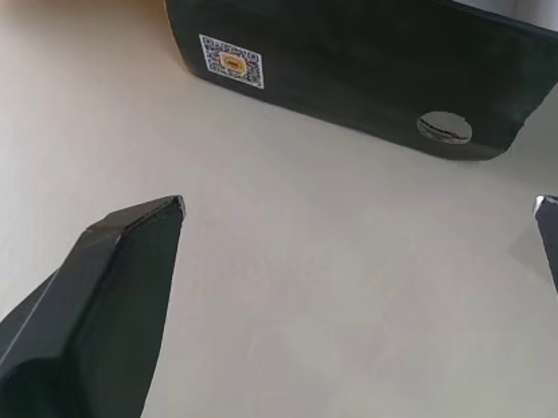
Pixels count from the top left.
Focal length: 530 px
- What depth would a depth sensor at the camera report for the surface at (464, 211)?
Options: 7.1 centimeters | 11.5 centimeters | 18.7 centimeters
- 18.7 centimeters
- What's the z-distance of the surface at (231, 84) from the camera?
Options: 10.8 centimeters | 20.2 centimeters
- 20.2 centimeters
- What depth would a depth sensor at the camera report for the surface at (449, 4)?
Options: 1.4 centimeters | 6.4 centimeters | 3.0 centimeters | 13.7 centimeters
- 13.7 centimeters
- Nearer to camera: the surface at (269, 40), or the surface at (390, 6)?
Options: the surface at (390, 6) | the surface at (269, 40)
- the surface at (390, 6)
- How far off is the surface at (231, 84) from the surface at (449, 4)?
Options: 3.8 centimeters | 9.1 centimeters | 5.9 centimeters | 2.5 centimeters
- 9.1 centimeters
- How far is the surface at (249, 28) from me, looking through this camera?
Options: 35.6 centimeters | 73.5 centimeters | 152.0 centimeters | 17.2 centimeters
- 17.2 centimeters
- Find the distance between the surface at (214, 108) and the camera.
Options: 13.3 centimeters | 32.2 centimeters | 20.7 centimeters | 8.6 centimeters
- 20.7 centimeters
